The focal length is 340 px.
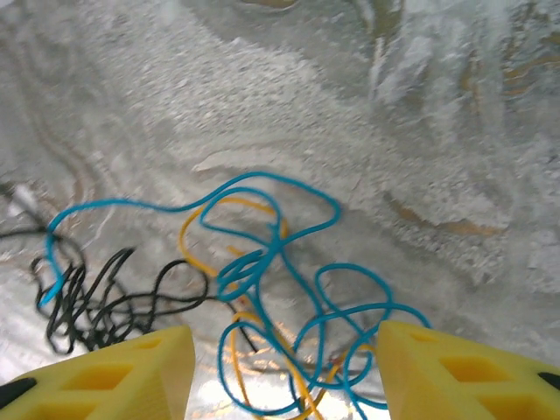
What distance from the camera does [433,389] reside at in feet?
0.201

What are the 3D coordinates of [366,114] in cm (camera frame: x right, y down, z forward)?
(3.1, -3.5, 12.5)

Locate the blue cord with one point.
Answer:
(271, 248)

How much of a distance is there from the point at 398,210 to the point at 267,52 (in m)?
0.082

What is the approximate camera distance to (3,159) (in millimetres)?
189

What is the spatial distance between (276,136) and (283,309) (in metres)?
0.068

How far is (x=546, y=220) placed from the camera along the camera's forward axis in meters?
0.106

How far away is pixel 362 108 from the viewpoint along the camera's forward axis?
0.411ft

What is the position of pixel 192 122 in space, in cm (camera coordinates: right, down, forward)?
(-3.9, -3.9, 14.9)

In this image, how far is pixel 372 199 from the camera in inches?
4.87

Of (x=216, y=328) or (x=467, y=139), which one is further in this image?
(x=216, y=328)

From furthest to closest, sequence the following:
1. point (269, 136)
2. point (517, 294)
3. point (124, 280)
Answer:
point (124, 280), point (269, 136), point (517, 294)

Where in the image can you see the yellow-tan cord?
(185, 251)

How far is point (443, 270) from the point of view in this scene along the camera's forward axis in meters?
0.115

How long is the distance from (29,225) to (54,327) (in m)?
0.056

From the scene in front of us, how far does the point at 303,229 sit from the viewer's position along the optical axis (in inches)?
5.19

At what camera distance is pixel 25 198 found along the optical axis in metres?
0.183

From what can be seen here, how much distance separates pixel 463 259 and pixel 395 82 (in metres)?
0.066

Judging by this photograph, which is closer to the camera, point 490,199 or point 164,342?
point 164,342
